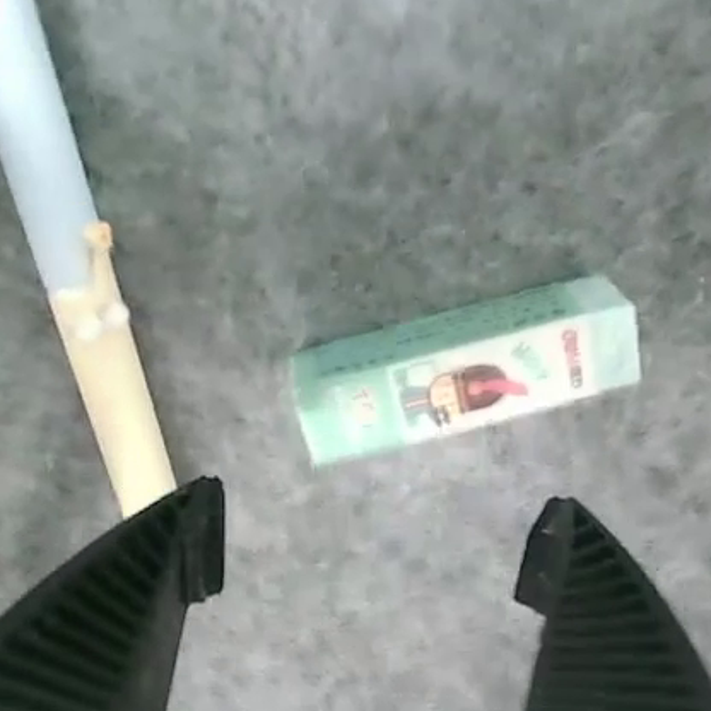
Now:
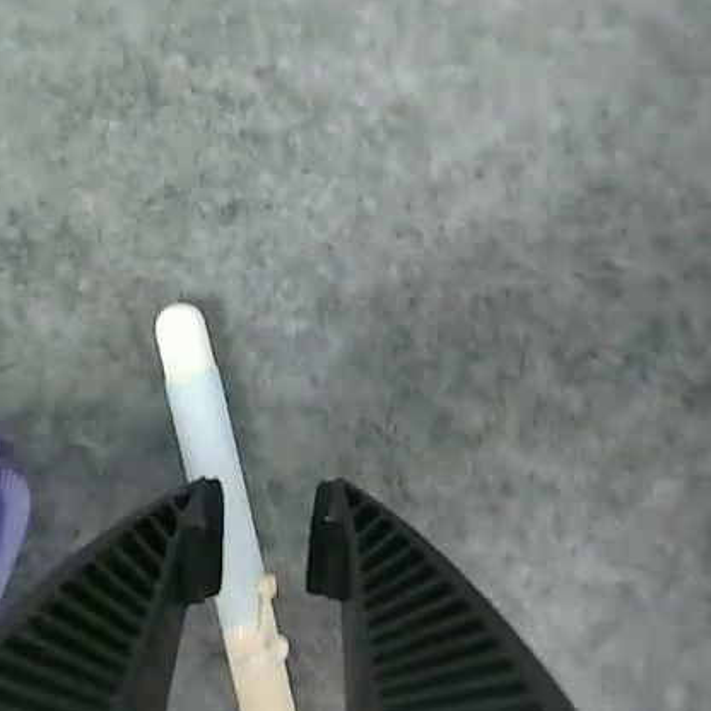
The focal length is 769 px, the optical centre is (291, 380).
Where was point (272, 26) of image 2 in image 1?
out of view
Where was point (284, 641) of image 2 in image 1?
[125, 304]
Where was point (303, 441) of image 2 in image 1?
[148, 33]
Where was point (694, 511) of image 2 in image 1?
[662, 150]
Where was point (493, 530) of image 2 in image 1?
[400, 170]
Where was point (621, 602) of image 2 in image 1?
[548, 265]
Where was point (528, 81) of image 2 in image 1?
out of view
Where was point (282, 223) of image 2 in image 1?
out of view
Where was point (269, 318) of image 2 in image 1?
out of view
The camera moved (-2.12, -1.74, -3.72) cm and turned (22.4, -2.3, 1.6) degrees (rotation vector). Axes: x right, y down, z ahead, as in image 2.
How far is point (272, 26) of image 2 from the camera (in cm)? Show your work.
Same point in image 1: out of view, so can't triangulate
Estimated depth ≈ 17.1 cm
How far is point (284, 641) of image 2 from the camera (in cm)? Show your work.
Same point in image 1: (125, 304)
Lens distortion: small
Corrected for the turn = (125, 304) rotated by (-22.4, 2.3, -1.6) degrees = (154, 615)
Parallax in x = 154 - 284 = -130 px
Pixels from centre = 154 - 291 = -137 px
Depth = (focal length · move right - pixels from centre · move ahead) / parallax = (769 · (-2.12) - (-137) · (-3.72)) / (-130) = (-1630.28 - 509.64) / (-130) = -2139.92 / (-130) = 16.5 cm
